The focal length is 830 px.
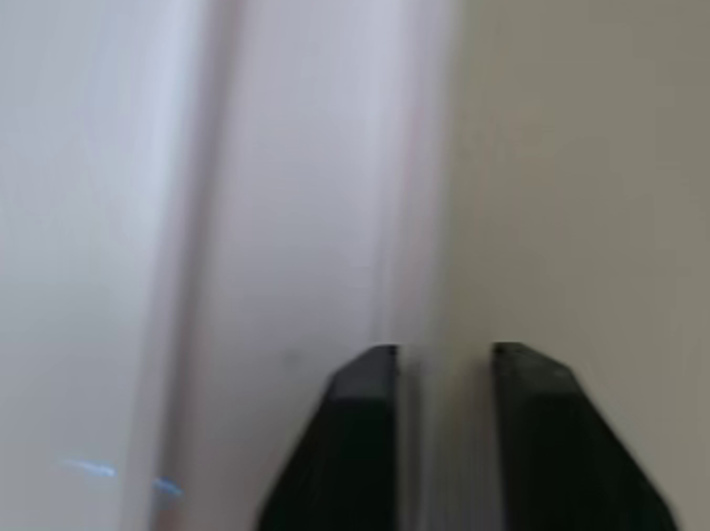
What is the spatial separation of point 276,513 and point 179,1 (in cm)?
10.4

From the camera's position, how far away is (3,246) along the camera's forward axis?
13.1 cm

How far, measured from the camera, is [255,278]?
13.3 centimetres

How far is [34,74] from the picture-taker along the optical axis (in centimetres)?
14.6

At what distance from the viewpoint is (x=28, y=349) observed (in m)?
0.124

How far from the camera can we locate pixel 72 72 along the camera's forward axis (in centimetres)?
14.8

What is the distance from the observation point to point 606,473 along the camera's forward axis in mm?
87

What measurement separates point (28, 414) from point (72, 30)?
69 mm

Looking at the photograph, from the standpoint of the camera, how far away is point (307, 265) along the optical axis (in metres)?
0.135

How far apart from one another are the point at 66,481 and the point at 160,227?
0.136 feet

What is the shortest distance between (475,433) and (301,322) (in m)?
0.032

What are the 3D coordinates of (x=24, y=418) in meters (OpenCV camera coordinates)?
(-0.048, 0.022, 0.120)

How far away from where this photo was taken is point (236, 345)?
0.423 ft

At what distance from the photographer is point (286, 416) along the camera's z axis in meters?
0.126

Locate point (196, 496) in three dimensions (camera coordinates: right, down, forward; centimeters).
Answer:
(-2.3, 3.4, 12.0)

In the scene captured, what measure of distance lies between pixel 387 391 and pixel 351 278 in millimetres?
34

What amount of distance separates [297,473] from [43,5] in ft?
0.335

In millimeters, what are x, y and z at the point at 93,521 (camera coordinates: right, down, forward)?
(-37, 37, 117)
